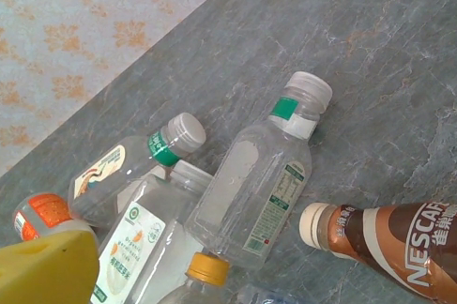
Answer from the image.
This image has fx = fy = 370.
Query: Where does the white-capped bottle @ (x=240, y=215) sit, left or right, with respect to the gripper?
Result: left
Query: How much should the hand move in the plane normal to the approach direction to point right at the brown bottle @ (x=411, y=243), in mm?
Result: 71 mm to the right / 78 mm down
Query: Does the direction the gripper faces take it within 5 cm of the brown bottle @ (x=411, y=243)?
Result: no
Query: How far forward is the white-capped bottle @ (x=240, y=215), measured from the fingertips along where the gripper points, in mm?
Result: 138 mm
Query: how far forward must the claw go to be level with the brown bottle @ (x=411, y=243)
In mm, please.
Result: 76 mm
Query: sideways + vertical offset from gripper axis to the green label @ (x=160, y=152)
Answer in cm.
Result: 12.1 cm to the left / 13.0 cm down
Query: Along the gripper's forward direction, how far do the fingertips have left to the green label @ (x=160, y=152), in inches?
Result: 9.8 in
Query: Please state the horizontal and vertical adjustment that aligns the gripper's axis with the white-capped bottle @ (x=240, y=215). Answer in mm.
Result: 28 mm to the left / 114 mm down
